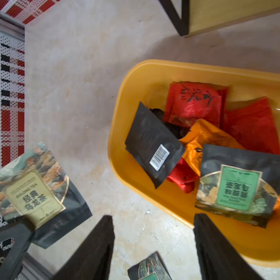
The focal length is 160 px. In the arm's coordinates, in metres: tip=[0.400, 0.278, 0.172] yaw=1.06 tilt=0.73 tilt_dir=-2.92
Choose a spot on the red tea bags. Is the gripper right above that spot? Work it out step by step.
Red tea bags: pixel (193, 104)
Where the gripper would land: (200, 188)
Error right in the image ≈ -0.009 m
Error up in the image ≈ 0.099 m
Image right, in the arm's axes = (cos(yaw), sin(yaw)) = (cos(1.06), sin(1.06)) = (0.489, 0.872)
Image up, in the arm's axes = (-sin(yaw), cos(yaw)) = (-0.872, 0.489)
Move = error right × image right + error up × image up = -0.009 × (0.489, 0.872) + 0.099 × (-0.872, 0.489) = (-0.091, 0.041) m
Goal = tip + move = (0.400, 0.278) + (-0.091, 0.041) = (0.309, 0.319) m
Length of the move = √((-0.091)² + 0.041²) = 0.100 m
Lined up (within 0.02 m)? 0.100 ≥ 0.02, so no
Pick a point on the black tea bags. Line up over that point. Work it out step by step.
Black tea bags: pixel (152, 143)
Where the gripper would land: (200, 188)
Error right in the image ≈ -0.061 m
Error up in the image ≈ 0.052 m
Image right, in the arm's axes = (cos(yaw), sin(yaw)) = (cos(1.06), sin(1.06)) = (0.489, 0.872)
Image up, in the arm's axes = (-sin(yaw), cos(yaw)) = (-0.872, 0.489)
Move = error right × image right + error up × image up = -0.061 × (0.489, 0.872) + 0.052 × (-0.872, 0.489) = (-0.075, -0.028) m
Goal = tip + move = (0.400, 0.278) + (-0.075, -0.028) = (0.325, 0.250) m
Length of the move = √((-0.075)² + (-0.028)²) = 0.080 m
Lined up before the move (within 0.02 m)? 0.080 ≥ 0.02, so no
